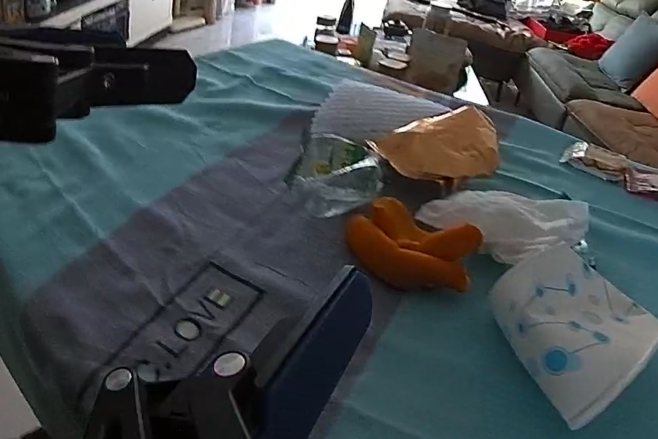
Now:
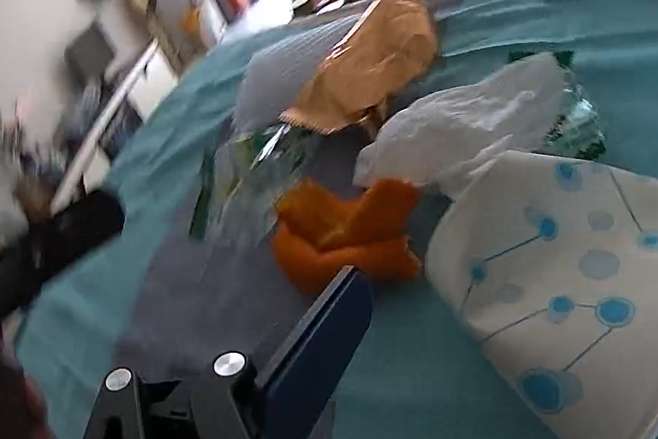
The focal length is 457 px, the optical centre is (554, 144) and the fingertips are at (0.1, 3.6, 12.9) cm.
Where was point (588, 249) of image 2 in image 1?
[586, 309]
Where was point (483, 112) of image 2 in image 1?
[538, 218]
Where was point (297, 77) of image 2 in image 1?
[381, 121]
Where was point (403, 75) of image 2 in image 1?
[476, 169]
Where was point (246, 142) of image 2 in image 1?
[346, 148]
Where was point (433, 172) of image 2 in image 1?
[495, 237]
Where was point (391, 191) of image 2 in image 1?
[472, 235]
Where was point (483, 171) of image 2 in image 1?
[543, 248]
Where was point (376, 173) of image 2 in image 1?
[454, 219]
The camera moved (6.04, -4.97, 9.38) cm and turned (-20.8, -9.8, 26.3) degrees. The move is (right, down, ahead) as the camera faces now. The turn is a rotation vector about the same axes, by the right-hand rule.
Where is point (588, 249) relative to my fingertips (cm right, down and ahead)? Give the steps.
Match in image 1: (586, 309)
Lens distortion: small
With the camera's turn undone = (586, 309) rotated by (20.8, 9.8, -26.3) degrees = (693, 96)
Parallax in y = 96 - 249 = -153 px
Pixels from centre = 96 - 144 = -48 px
Depth = (focal length * move down - pixels from centre * move ahead) / parallax = (457 * (-4.97) - (-48) * 9.38) / (-153) = (-2271.29 - (-450.24)) / (-153) = -1821.05 / (-153) = 11.9 cm
Right of the camera = (x - centre x) * depth / focal length = (588 - 554) * 11.9 / 457 = 0.9 cm
Down from the camera = (y - centre y) * depth / focal length = (249 - 144) * 11.9 / 457 = 2.7 cm
From the fingertips = (right, down, depth) - fingertips = (0.9, 2.7, 11.9) - (0.1, 3.6, 12.9) = (0.8, -0.9, -1.0) cm
Would the fingertips close on that exact spot? maybe
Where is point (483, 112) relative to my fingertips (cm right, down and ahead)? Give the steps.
Match in image 1: (538, 218)
Lens distortion: small
With the camera's turn undone = (538, 218) rotated by (20.8, 9.8, -26.3) degrees = (612, 37)
Parallax in x = 612 - 483 = 129 px
Pixels from centre = 612 - 554 = 58 px
Depth = (focal length * move right - pixels from centre * move ahead) / parallax = (457 * 6.04 - 58 * 9.38) / 129 = (2760.28 - 544.04) / 129 = 2216.24 / 129 = 17.2 cm
Right of the camera = (x - centre x) * depth / focal length = (483 - 554) * 17.2 / 457 = -2.7 cm
Down from the camera = (y - centre y) * depth / focal length = (112 - 144) * 17.2 / 457 = -1.2 cm
From the fingertips = (right, down, depth) - fingertips = (-2.7, -1.2, 17.2) - (0.1, 3.6, 12.9) = (-2.8, -4.8, 4.3) cm
Would the fingertips close on that exact spot? no
